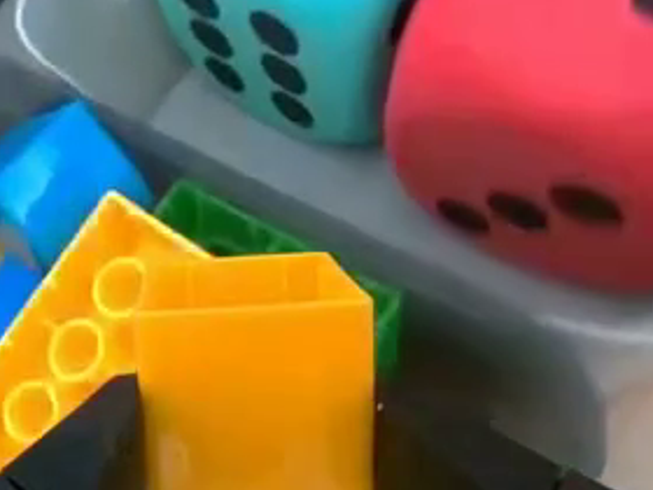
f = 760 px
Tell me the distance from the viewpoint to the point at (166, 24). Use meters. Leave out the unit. 0.260
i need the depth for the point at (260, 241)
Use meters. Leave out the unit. 0.175
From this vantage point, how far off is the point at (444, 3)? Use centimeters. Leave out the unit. 18.6
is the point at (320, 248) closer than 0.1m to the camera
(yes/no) No.
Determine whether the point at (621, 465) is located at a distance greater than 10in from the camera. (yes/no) No.
